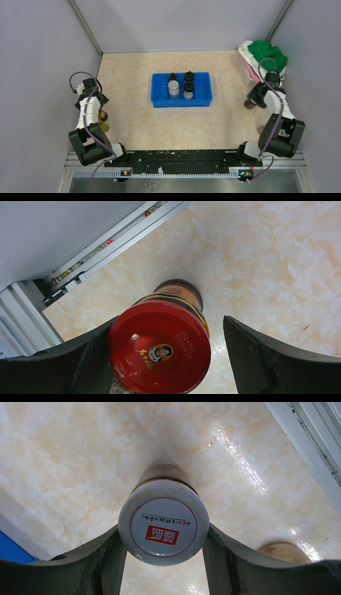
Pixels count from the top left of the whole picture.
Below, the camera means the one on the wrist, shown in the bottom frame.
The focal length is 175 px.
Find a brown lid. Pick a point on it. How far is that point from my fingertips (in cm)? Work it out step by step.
Where the fingertips would meet: at (165, 523), depth ≈ 14.9 cm
Brown lid: at (285, 553), depth ≈ 21.2 cm
Forward = object depth - fingertip depth = 21.2 - 14.9 = 6.3 cm
Right of the fingertips ≈ 14.6 cm
Down from the fingertips ≈ 4.5 cm
Distance = sqrt(forward^2 + right^2 + down^2) = sqrt(6.3^2 + 14.6^2 + 4.5^2) = 16.5 cm
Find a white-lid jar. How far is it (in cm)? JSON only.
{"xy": [164, 529], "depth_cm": 11.3}
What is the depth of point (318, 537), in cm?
20.7
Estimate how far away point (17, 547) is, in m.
0.267
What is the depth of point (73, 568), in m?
0.059
